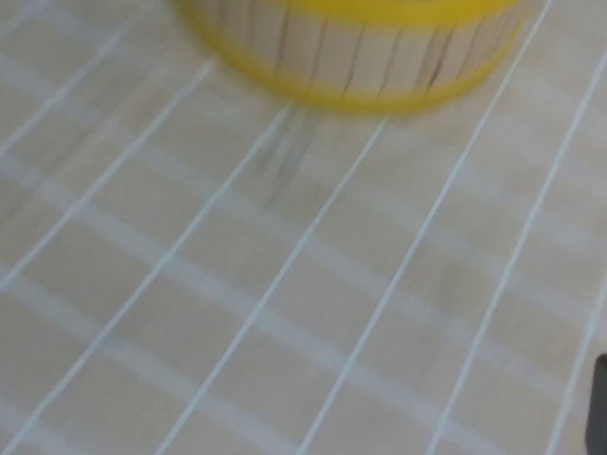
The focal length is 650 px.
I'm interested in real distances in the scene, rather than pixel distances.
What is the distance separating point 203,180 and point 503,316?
0.161 meters

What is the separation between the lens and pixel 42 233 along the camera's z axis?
30.8 cm

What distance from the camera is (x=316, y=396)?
27.7 centimetres

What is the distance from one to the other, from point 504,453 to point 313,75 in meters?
0.201

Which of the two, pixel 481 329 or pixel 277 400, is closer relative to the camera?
pixel 277 400

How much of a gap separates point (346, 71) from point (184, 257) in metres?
0.120

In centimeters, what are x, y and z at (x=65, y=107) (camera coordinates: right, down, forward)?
(-11.8, -6.0, 34.6)

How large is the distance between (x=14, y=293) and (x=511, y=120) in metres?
0.272

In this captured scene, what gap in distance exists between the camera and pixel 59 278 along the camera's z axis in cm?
29.7

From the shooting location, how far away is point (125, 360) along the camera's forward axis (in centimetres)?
27.9

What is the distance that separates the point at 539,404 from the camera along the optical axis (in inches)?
11.21

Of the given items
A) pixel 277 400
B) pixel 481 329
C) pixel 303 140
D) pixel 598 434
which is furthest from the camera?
pixel 303 140

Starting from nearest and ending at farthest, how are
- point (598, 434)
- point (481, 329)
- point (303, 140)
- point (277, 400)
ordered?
point (598, 434) → point (277, 400) → point (481, 329) → point (303, 140)

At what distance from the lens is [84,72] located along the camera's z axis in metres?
0.360

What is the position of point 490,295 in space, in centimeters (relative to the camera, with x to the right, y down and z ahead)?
(9.1, 3.3, 31.3)

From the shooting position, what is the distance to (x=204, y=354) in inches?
11.15

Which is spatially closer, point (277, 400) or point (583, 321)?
point (277, 400)

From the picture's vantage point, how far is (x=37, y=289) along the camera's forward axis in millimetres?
293

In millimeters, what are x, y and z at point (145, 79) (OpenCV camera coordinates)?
(-83, -78, 361)

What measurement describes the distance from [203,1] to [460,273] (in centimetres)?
18.6

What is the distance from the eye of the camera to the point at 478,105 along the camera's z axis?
1.242 ft

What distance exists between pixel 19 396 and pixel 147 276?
0.069m

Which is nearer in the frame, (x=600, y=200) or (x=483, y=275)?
(x=483, y=275)
